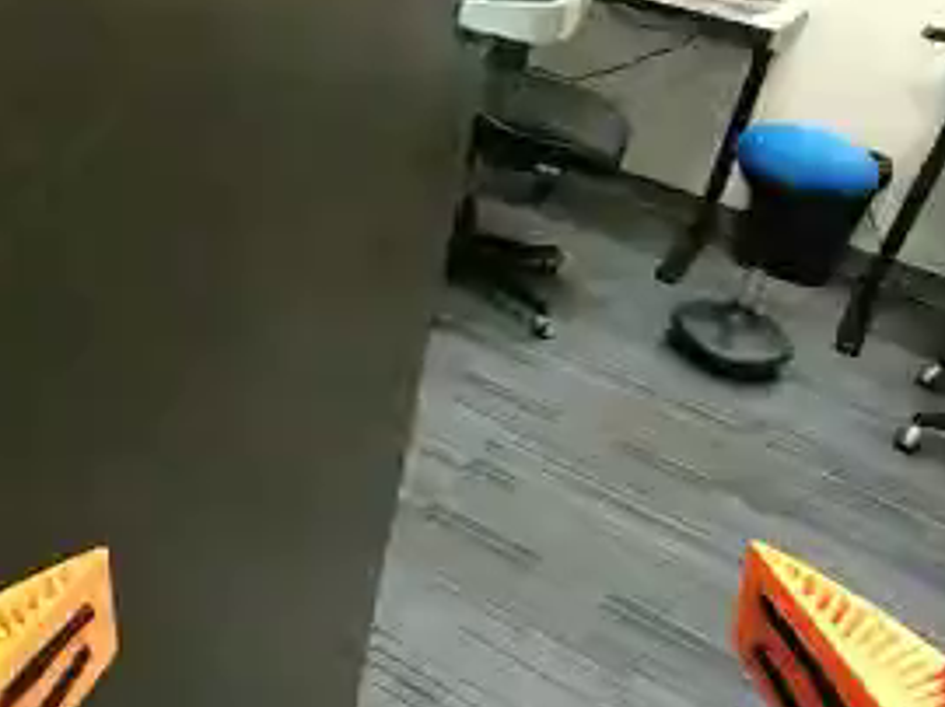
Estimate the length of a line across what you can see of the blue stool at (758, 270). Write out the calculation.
Actual size ≈ 60.3 cm
Edges: (710, 367), (829, 129)
Apparent size = sqrt((829 - 710)^2 + (367 - 129)^2) = 266 px
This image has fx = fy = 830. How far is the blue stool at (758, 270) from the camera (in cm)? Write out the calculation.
Depth = focal length * actual size / apparent size = 830 * 60.3 / 266 = 188.2 cm
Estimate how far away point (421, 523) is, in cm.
154.0
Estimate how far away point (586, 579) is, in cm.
148.4
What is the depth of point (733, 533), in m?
1.641
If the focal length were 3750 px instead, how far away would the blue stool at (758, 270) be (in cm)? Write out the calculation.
Depth = focal length * actual size / apparent size = 3750 * 60.3 / 266 = 850.1 cm
